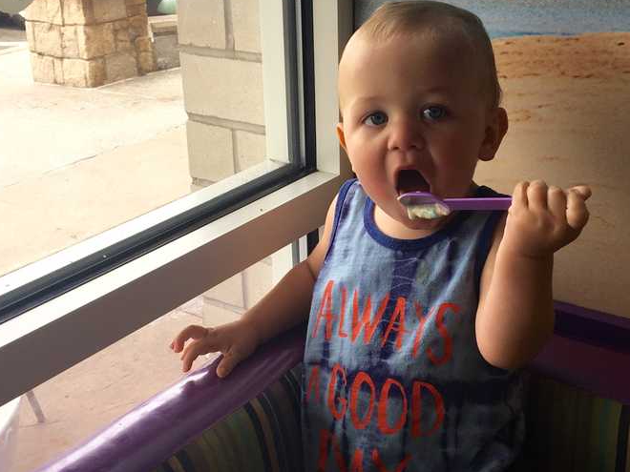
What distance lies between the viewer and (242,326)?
1.01 metres

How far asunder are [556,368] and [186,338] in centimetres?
44

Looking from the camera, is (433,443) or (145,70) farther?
(145,70)

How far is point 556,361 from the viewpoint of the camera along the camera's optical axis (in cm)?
99

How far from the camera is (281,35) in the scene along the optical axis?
49.0 inches

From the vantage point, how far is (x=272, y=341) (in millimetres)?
1039

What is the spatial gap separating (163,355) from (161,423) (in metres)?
0.76

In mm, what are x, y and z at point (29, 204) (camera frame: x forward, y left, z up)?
(1091, 378, 42)

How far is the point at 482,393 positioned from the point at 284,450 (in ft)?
0.82

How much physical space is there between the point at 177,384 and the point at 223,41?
2.05 ft

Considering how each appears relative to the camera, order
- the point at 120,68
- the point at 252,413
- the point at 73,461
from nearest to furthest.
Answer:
the point at 73,461 < the point at 252,413 < the point at 120,68

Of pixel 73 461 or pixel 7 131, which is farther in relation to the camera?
pixel 7 131

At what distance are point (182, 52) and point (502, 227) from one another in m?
0.66

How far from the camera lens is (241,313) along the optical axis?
1554 mm

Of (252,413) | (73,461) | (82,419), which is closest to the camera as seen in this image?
(73,461)

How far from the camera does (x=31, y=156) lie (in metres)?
1.06

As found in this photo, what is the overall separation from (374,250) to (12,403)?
575mm

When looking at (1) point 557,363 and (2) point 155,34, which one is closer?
(1) point 557,363

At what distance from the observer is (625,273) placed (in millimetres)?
1057

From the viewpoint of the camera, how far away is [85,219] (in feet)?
3.75

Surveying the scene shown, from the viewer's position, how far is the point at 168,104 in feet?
4.22

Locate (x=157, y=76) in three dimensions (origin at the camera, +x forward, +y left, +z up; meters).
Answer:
(1.25, 0.24, 0.24)

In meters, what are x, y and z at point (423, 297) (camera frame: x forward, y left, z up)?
(0.92, -0.12, -0.07)
